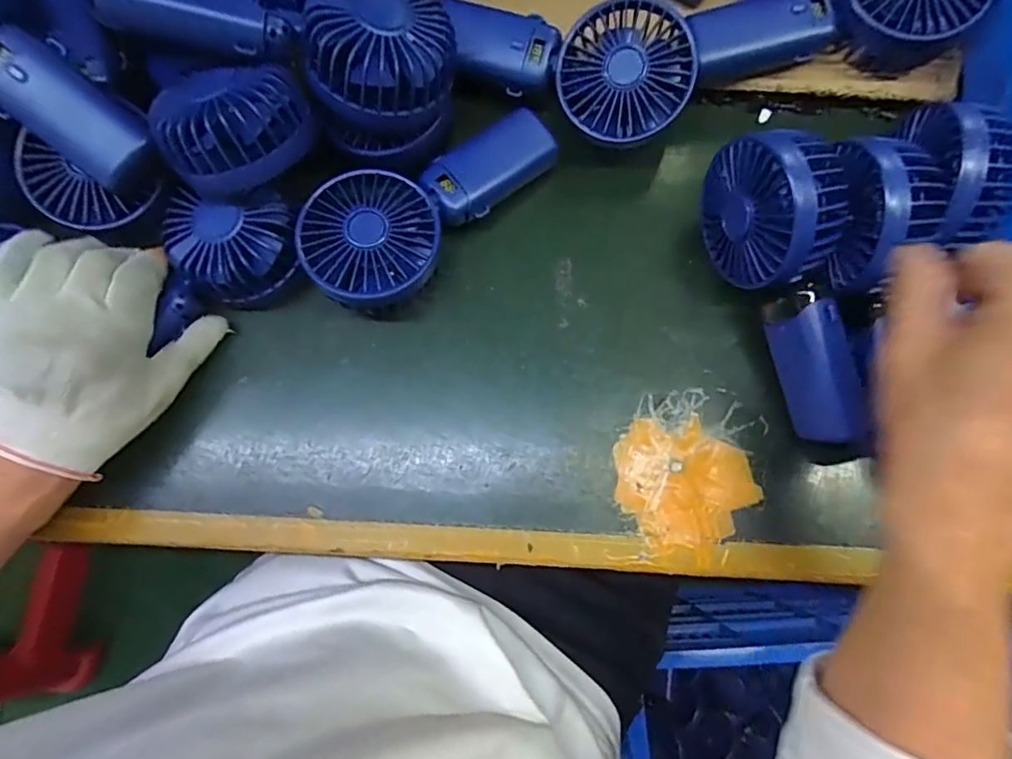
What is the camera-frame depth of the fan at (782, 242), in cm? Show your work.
Edges: (770, 131), (800, 436)
Physical size across the line of sight ≈ 18.5 cm
Size in pixels = √((800 − 770)² + (436 − 131)²) = 306 px
Focal length ≈ 530 px
Distance from the camera = focal length × physical size ÷ size in pixels = 530 × 18.5 ÷ 306 = 32.0 cm
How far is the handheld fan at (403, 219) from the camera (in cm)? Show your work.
Edges: (296, 251), (557, 154)
Physical size across the line of sight ≈ 18.4 cm
Size in pixels = √((557 − 296)² + (251 − 154)²) = 278 px
Distance from the camera = focal length × physical size ÷ size in pixels = 530 × 18.4 ÷ 278 = 35.1 cm
